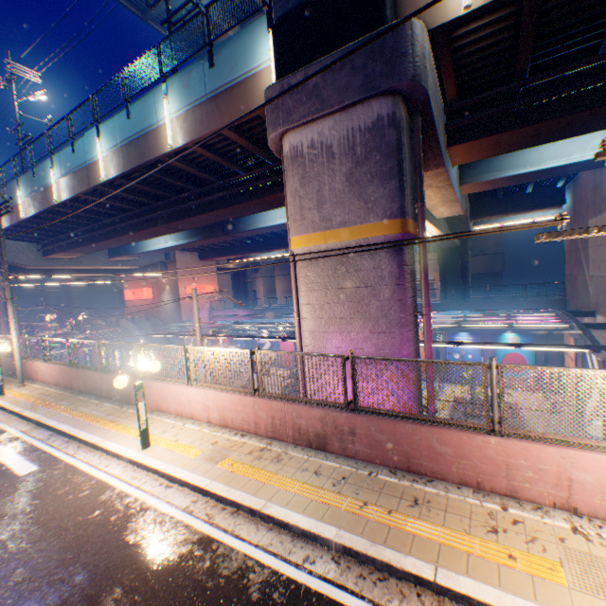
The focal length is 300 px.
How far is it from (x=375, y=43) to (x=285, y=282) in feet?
174

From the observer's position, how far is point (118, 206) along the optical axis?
18.7 metres

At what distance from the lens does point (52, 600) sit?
4102 millimetres

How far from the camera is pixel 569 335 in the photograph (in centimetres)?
1772

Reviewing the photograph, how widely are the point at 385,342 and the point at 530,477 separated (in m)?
3.58

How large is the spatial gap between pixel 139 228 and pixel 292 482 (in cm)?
1850

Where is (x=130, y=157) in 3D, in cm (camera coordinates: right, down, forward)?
(-752, -632, 1318)

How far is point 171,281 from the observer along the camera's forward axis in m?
38.4

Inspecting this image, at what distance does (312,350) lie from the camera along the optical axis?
8.56 m

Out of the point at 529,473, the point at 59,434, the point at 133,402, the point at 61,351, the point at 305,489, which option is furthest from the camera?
the point at 61,351

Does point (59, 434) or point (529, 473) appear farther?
point (59, 434)

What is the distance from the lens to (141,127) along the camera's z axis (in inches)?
493

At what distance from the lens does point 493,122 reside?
9.29m

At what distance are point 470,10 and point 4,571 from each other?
1333 centimetres

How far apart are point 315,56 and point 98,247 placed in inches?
904

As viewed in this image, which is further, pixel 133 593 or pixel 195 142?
pixel 195 142

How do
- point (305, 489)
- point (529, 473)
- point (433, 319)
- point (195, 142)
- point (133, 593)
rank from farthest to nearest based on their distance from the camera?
point (433, 319)
point (195, 142)
point (305, 489)
point (529, 473)
point (133, 593)

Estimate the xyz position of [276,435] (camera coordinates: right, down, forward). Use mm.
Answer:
(-634, 3218, 7383)

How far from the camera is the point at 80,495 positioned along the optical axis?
6.27 m

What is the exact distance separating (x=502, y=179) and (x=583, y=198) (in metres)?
7.39

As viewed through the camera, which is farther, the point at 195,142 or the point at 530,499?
the point at 195,142

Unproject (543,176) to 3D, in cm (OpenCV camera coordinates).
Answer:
(1115, -587, 1407)

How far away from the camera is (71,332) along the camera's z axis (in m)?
32.2
